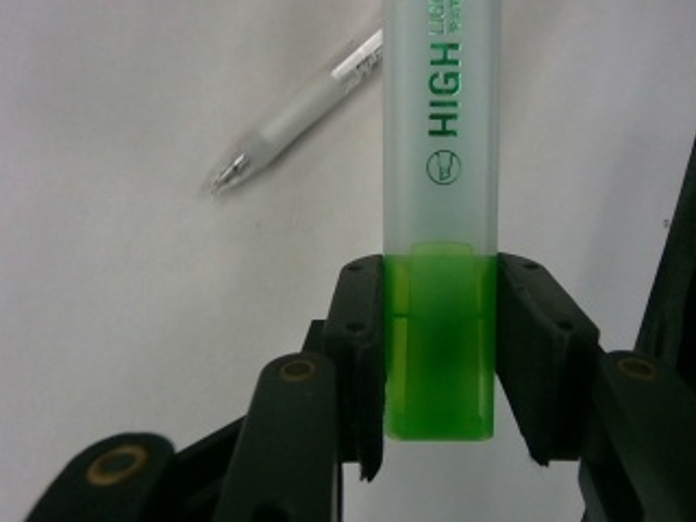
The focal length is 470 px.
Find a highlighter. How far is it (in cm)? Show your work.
Location: (440, 31)
Endpoints: (386, 219), (494, 219)
Span in pixels = 494 − 386 = 108 px
Actual span ≈ 2.0 cm
Distance from the camera = focal length × actual span / span in pixels = 470 × 2.0 / 108 = 8.7 cm
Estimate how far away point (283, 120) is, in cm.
15.3
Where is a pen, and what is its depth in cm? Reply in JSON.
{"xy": [338, 79], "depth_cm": 15.5}
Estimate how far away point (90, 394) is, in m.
0.150
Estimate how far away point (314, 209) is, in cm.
16.2
